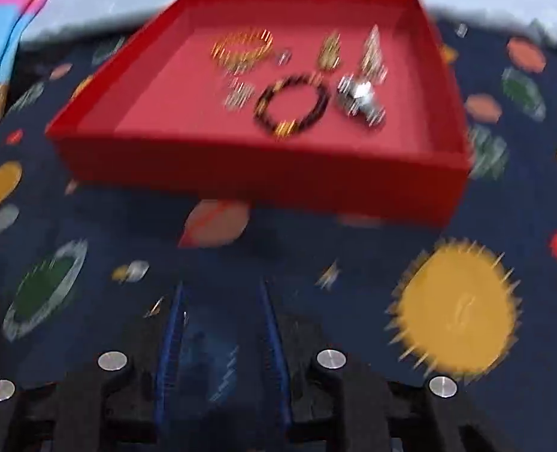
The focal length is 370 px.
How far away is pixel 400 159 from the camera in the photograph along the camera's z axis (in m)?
0.157

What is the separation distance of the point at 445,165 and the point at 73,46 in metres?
0.467

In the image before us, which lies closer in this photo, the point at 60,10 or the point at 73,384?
the point at 73,384

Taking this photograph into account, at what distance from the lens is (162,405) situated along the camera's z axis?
70 millimetres

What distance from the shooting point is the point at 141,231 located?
20.7 cm

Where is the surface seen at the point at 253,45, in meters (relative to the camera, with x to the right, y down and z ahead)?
(-0.020, -0.172, 0.326)

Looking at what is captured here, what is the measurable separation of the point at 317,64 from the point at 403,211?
0.174 m

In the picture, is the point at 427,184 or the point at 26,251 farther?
the point at 26,251

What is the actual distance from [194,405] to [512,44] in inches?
16.68

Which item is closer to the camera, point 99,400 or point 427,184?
point 99,400

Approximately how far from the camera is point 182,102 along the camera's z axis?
28.0 centimetres

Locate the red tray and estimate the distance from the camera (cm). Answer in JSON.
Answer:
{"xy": [259, 172], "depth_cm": 18.6}

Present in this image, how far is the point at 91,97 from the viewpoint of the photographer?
0.230 meters

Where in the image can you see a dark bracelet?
(286, 108)

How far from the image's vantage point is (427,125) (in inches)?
9.44

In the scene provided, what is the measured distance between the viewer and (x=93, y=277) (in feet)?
0.626

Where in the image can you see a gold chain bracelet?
(241, 46)

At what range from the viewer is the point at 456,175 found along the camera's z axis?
0.156 metres

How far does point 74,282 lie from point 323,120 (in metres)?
0.194

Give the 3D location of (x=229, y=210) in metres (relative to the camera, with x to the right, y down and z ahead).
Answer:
(-0.028, -0.009, 0.212)

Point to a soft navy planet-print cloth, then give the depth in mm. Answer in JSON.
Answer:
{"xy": [457, 324], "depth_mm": 161}
